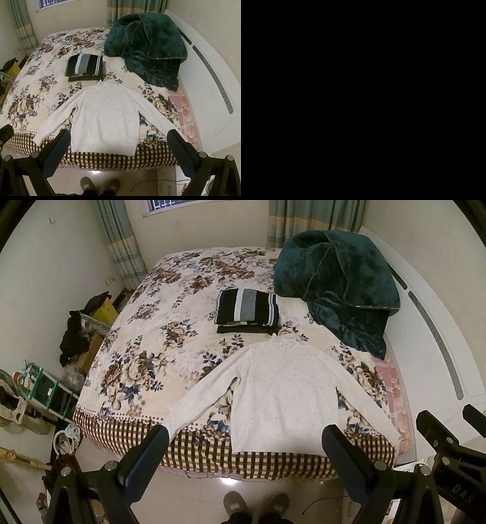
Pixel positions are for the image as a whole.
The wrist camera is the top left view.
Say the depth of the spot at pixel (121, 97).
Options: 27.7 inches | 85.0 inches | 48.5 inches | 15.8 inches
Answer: 27.7 inches
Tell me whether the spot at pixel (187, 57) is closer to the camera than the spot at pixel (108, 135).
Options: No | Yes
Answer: No
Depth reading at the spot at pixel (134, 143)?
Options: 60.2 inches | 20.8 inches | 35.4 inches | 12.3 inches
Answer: 20.8 inches
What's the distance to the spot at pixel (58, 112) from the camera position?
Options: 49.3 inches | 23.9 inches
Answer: 23.9 inches
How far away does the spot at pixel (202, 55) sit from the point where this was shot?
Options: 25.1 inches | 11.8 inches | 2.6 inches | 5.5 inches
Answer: 25.1 inches
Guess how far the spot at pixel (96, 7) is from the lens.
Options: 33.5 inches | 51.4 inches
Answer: 51.4 inches
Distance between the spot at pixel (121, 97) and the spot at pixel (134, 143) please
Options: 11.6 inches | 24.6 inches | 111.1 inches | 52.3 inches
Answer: 11.6 inches
